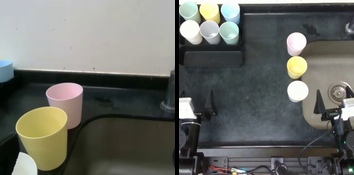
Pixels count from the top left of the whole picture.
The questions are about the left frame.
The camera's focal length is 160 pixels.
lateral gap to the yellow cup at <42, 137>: 2.9 in to the left.
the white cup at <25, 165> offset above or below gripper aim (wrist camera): 3.1 in down.
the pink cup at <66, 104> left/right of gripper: Left.
